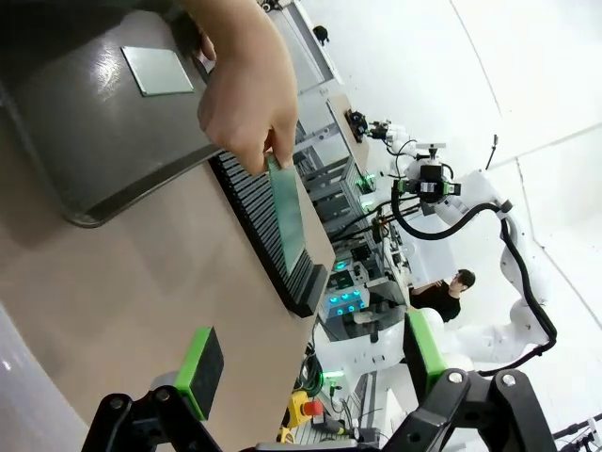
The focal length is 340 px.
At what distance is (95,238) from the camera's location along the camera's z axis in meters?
0.33

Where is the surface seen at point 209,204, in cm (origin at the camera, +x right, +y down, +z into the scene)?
(-15.4, -4.4, 56.0)

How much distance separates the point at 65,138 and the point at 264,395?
0.47 m

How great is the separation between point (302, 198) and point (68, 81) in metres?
0.73

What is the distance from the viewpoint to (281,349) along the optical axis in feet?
1.99

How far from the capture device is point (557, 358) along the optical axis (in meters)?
2.41

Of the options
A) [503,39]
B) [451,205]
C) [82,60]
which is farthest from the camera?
[503,39]

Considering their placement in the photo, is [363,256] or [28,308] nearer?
[28,308]

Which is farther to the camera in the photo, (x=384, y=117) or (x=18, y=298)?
(x=384, y=117)

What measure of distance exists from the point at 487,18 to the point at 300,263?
4.14 metres

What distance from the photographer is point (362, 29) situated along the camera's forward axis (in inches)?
138.91

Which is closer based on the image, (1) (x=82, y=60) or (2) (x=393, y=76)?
(1) (x=82, y=60)

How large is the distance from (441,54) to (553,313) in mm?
3197

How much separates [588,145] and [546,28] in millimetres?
1639

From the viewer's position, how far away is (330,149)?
12.541 feet

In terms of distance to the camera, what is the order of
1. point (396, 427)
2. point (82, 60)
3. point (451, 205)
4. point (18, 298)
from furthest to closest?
point (396, 427), point (451, 205), point (82, 60), point (18, 298)

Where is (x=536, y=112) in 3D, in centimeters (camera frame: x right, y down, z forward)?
(296.3, -148.8, 338.1)

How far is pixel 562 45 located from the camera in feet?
9.48

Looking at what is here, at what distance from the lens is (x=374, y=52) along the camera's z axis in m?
3.62

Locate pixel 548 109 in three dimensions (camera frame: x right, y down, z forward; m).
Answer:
(3.141, -1.535, 3.312)

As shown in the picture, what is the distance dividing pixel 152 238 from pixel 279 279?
11.83 inches

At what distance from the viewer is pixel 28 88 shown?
25.9 cm

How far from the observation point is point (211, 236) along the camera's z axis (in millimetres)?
538
